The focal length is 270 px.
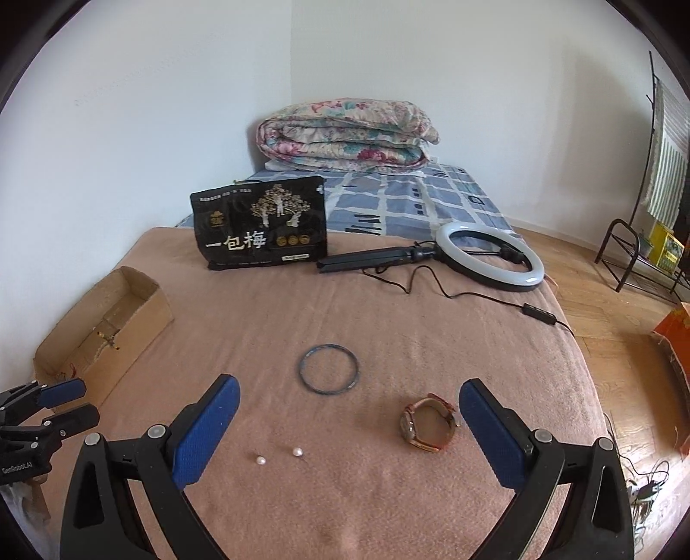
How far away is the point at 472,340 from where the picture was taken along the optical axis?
1.088 feet

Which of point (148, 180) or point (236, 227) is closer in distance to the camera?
point (236, 227)

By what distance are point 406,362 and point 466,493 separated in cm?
16.9

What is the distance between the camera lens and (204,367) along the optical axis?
0.292 metres

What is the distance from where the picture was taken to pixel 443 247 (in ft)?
1.554

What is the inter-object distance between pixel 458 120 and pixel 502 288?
1.240m

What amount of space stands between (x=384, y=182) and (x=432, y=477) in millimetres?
924

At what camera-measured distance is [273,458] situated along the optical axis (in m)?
0.215

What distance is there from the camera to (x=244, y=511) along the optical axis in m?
0.170

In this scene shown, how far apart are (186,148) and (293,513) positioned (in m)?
0.922

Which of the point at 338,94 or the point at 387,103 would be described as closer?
the point at 387,103

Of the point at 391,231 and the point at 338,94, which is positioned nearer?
the point at 391,231

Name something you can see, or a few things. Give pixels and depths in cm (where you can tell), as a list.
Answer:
- ring light (490, 256)
- bangle (328, 368)
- watch (429, 424): 24.4 cm
- black snack bag (263, 228): 42.2 cm
- box (130, 328): 26.3 cm
- folded floral quilt (345, 134): 91.2 cm

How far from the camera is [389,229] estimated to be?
595 millimetres

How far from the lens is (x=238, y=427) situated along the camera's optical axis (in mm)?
237

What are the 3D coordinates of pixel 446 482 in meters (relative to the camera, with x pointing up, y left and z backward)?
(-0.174, -0.094, -0.194)

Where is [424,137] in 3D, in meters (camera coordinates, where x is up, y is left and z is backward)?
(0.624, -0.298, -0.856)

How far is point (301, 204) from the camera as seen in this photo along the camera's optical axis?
409mm
